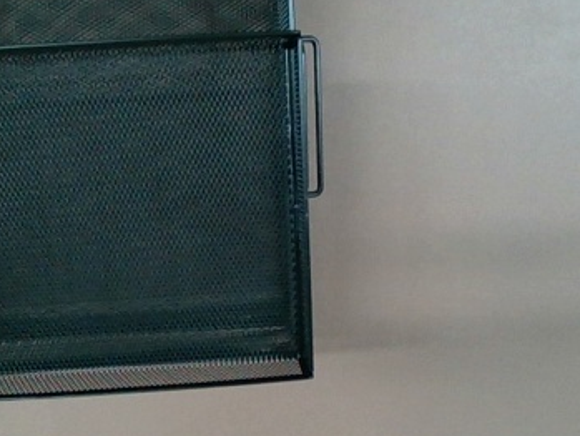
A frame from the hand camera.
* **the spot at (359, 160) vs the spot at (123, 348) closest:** The spot at (123, 348).
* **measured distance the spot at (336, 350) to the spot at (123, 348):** 196 millimeters.
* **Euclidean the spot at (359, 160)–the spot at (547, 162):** 151 millimeters.
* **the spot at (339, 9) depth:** 498 millimeters.
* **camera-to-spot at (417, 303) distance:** 544 millimeters.
